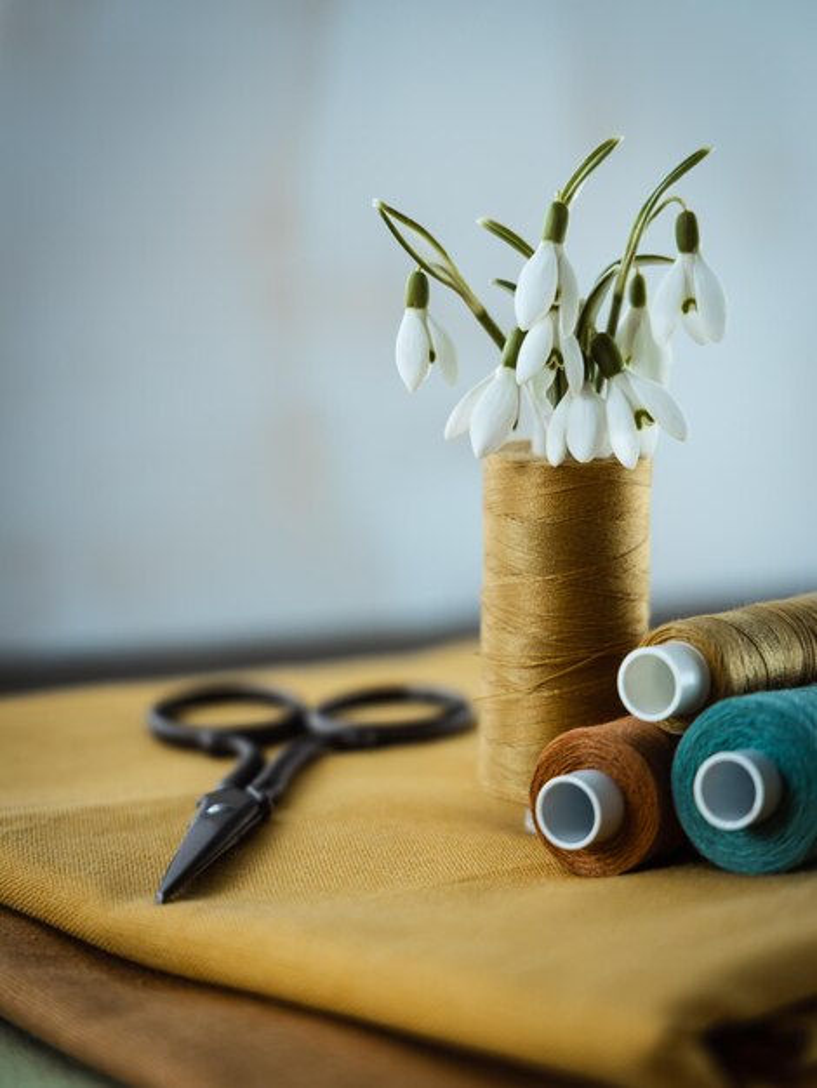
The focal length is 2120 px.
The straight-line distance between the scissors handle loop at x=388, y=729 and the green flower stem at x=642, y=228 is 11.9 cm.
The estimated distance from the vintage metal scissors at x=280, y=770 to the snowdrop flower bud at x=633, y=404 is 9.6 cm.
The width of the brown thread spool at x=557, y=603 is 2.8 cm.
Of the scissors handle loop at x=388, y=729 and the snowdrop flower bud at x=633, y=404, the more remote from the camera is the scissors handle loop.
